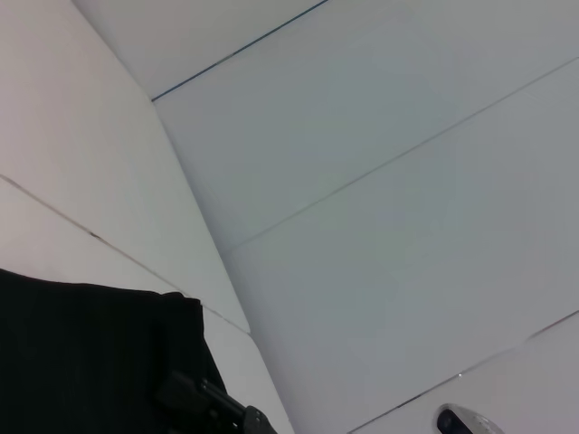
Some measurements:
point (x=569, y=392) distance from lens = 764mm.
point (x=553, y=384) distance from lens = 773mm.
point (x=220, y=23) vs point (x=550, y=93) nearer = Point (x=550, y=93).
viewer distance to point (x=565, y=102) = 905mm.
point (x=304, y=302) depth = 909mm.
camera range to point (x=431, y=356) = 828mm.
